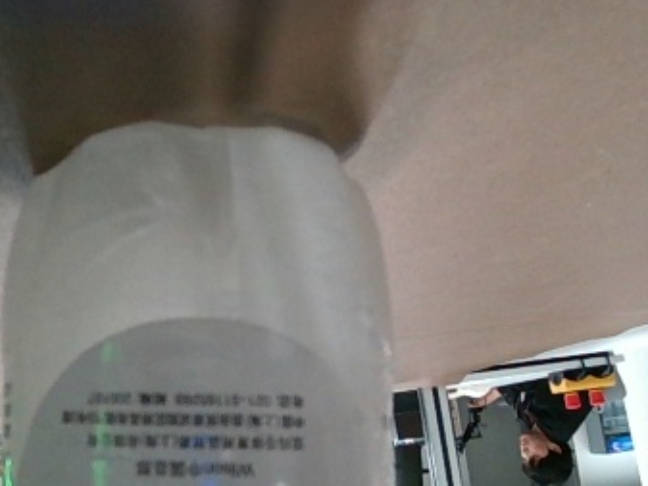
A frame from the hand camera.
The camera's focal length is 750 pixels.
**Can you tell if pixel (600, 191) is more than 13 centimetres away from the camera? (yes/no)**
Yes

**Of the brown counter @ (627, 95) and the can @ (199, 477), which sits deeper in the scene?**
The brown counter

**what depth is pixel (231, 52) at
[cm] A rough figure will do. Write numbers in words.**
Ten centimetres

